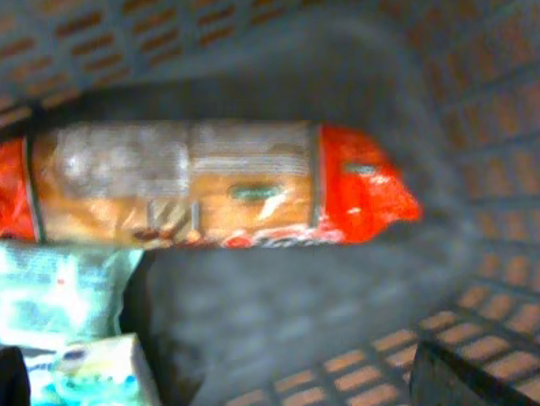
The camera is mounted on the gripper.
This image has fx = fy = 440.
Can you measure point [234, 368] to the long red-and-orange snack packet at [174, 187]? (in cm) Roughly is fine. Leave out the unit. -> 14
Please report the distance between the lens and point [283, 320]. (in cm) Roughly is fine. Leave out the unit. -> 32
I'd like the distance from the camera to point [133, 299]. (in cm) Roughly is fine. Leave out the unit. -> 31
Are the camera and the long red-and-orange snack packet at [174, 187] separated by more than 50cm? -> No
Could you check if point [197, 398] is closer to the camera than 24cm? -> No
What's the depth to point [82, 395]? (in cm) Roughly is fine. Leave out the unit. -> 26
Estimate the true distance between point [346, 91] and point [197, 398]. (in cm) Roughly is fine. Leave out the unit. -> 24
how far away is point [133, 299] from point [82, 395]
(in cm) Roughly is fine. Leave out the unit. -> 7
